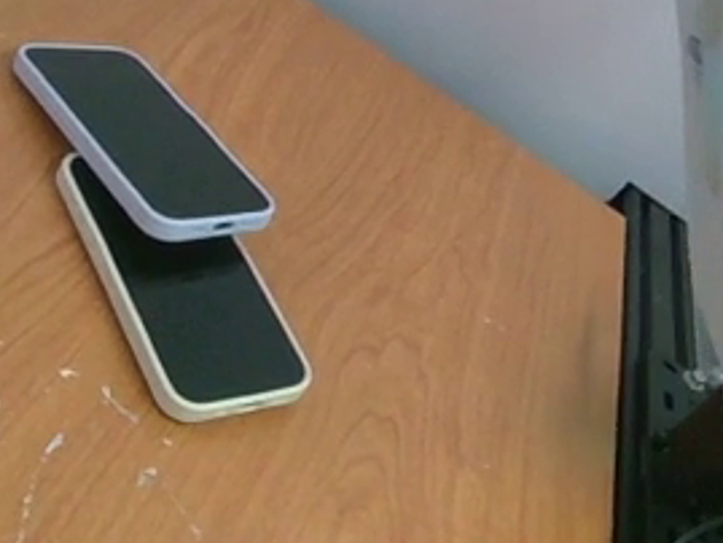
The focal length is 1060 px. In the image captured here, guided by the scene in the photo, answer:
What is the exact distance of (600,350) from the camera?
0.661m

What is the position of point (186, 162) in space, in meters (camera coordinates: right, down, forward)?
(-0.085, -0.054, 0.518)

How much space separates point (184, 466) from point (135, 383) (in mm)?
41

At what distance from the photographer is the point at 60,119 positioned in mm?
507

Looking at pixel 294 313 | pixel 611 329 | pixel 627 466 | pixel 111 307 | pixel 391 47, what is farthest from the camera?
pixel 391 47

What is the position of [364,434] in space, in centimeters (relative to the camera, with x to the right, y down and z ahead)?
(0.2, 7.5, 49.9)

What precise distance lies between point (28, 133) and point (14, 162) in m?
0.025

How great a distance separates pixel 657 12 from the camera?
2.512ft

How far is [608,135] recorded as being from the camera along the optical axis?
32.69 inches

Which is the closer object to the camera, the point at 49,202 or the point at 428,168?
the point at 49,202

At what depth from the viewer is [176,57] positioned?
62.7 cm

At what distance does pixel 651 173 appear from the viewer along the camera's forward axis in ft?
2.760

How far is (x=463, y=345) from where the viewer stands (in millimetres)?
586

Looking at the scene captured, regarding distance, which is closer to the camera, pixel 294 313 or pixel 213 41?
pixel 294 313

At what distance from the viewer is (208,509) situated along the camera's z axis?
1.396 feet

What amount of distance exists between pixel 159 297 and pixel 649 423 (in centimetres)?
30.1

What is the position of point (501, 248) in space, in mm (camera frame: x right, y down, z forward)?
(90, -15, 679)

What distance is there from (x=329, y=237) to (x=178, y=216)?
0.417 feet

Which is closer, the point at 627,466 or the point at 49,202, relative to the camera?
the point at 49,202

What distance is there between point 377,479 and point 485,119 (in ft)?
1.406

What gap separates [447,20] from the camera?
2.633ft

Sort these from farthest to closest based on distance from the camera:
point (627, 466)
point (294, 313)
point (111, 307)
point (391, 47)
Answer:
point (391, 47) > point (627, 466) > point (294, 313) > point (111, 307)

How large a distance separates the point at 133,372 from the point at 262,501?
0.076 meters
